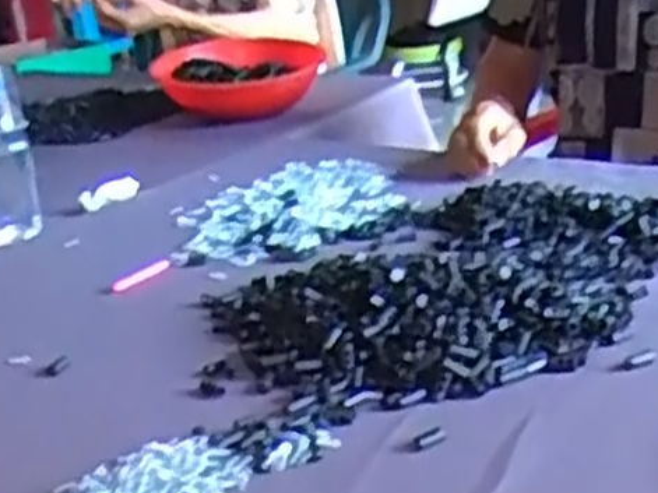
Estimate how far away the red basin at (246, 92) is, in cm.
153.3
